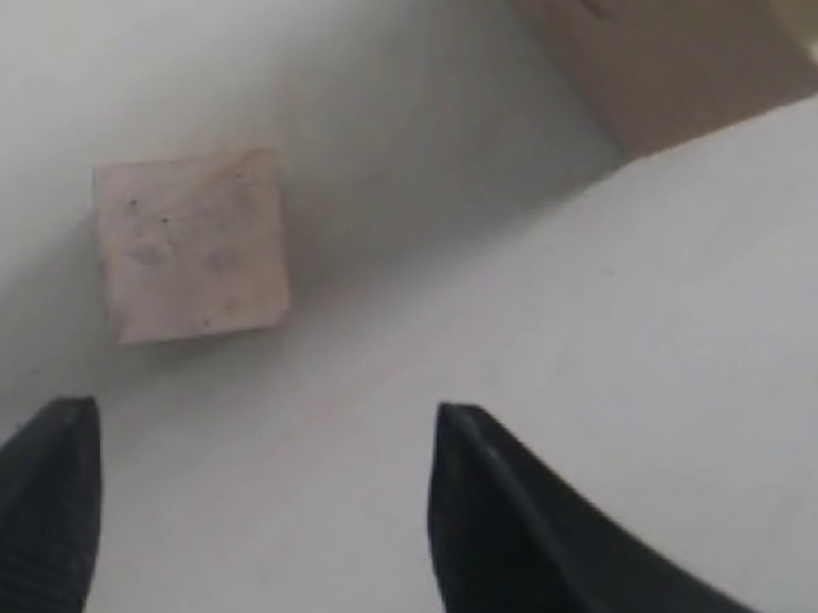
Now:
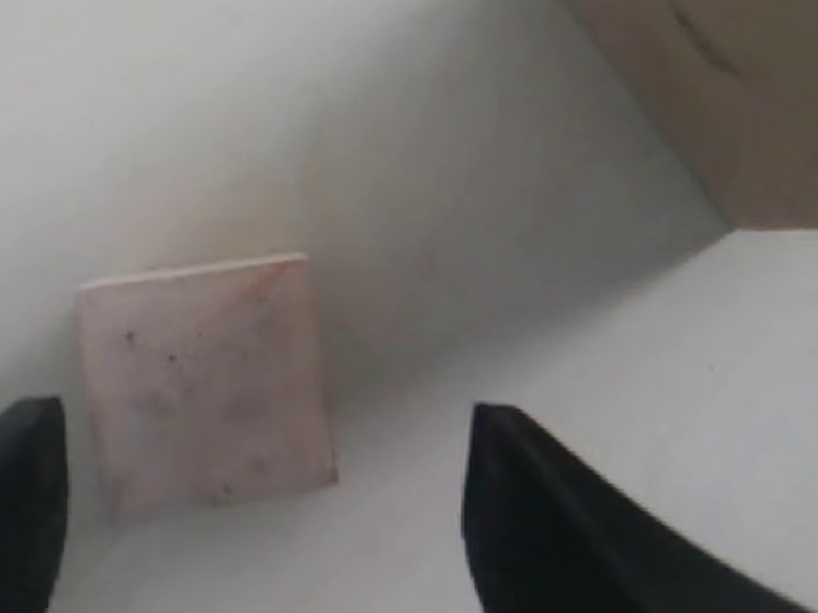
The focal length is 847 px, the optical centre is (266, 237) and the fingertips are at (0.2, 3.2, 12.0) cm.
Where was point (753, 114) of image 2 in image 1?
[622, 48]
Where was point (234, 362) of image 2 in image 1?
[213, 225]
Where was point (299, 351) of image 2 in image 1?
[264, 217]
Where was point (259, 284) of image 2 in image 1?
[235, 164]
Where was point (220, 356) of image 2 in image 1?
[202, 219]
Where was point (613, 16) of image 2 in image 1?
out of view
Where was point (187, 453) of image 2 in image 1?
[175, 294]
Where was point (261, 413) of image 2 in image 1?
[233, 264]
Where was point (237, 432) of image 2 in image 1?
[214, 279]
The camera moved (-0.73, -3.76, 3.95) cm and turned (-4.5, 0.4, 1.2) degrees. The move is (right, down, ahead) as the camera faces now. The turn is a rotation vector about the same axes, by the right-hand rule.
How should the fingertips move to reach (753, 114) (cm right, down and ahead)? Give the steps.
In image 1: (622, 48)
Lens distortion: small
With the camera's turn undone = (622, 48) rotated by (4.5, -0.4, -1.2) degrees = (618, -30)
Disparity in y = -30 − 114 = -144 px
Pixels from centre = -30 − 237 = -267 px
Depth = (focal length × move down − pixels from centre × move ahead) ÷ disparity = (847 × (-3.76) − (-267) × 3.95) ÷ (-144) = (-3184.72 − (-1054.65)) ÷ (-144) = -2130.07 ÷ (-144) = 14.8 cm
Right of the camera = (x − centre x) × depth ÷ focal length = (753 − 266) × 14.8 ÷ 847 = 8.5 cm
Down from the camera = (y − centre y) × depth ÷ focal length = (114 − 237) × 14.8 ÷ 847 = -2.1 cm
From the fingertips = (right, down, depth) − fingertips = (8.5, -2.1, 14.8) − (0.2, 3.2, 12.0) = (8.3, -5.3, 2.8) cm
Would closing now pinch that exact spot? no
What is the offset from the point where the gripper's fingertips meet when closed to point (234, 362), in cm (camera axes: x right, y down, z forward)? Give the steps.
In image 1: (213, 225)
Lens distortion: small
With the camera's turn undone = (213, 225) rotated by (4.5, -0.4, -1.2) degrees = (206, 159)
Disparity in y = 159 − 362 = -203 px
Pixels from centre = 159 − 237 = -78 px
Depth = (focal length × move down − pixels from centre × move ahead) ÷ disparity = (847 × (-3.76) − (-78) × 3.95) ÷ (-203) = (-3184.72 − (-308.1)) ÷ (-203) = -2876.62 ÷ (-203) = 14.2 cm
Right of the camera = (x − centre x) × depth ÷ focal length = (234 − 266) × 14.2 ÷ 847 = -0.5 cm
Down from the camera = (y − centre y) × depth ÷ focal length = (362 − 237) × 14.2 ÷ 847 = 2.1 cm
From the fingertips = (right, down, depth) − fingertips = (-0.5, 2.1, 14.2) − (0.2, 3.2, 12.0) = (-0.7, -1.1, 2.2) cm
Would closing now pinch that exact spot? no
